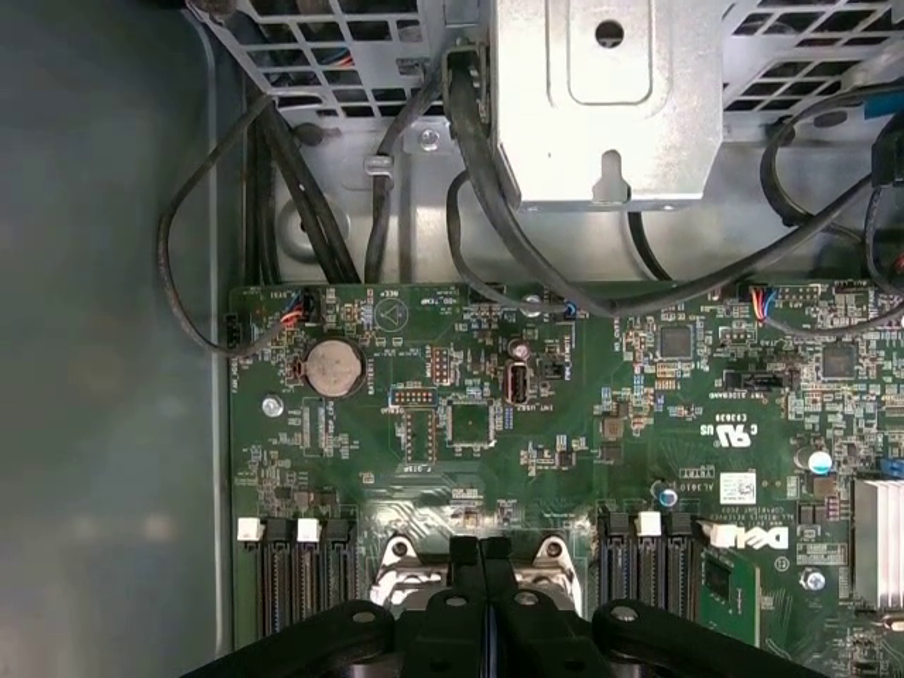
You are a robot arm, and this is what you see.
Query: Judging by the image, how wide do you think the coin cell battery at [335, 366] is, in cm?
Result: 2.1
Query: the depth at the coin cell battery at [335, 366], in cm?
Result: 19.8
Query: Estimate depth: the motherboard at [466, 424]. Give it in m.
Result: 0.203
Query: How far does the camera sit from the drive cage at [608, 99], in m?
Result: 0.119
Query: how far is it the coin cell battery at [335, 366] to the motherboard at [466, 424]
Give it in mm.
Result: 51
